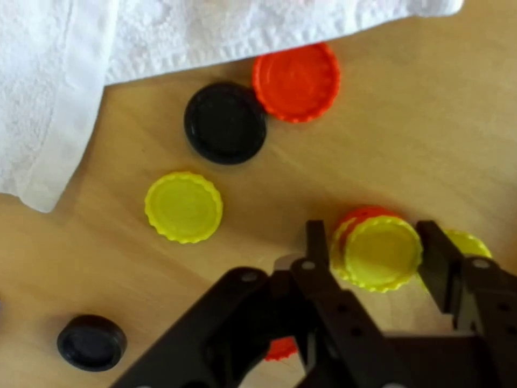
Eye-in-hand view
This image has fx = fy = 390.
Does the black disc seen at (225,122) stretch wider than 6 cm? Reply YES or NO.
NO
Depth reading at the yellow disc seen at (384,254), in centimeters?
15.6 cm
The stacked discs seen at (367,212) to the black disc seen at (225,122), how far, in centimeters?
6.7 cm
